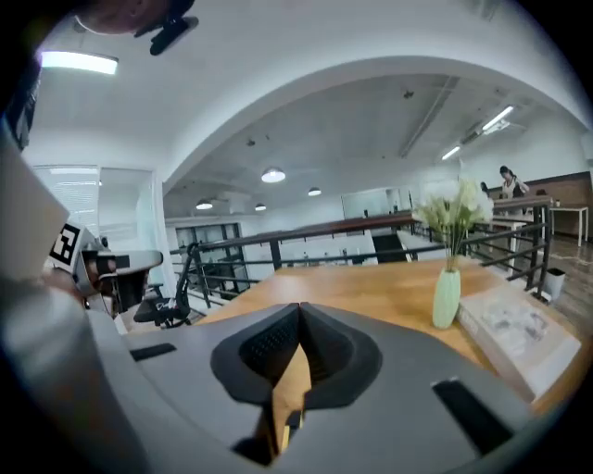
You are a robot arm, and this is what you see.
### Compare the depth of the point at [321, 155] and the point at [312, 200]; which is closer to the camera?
point at [321, 155]

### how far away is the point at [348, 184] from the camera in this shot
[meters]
6.14

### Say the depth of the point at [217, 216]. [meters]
5.48

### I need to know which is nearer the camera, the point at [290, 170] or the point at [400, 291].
point at [400, 291]

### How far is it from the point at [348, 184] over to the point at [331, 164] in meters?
1.27

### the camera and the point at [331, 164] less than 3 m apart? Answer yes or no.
no

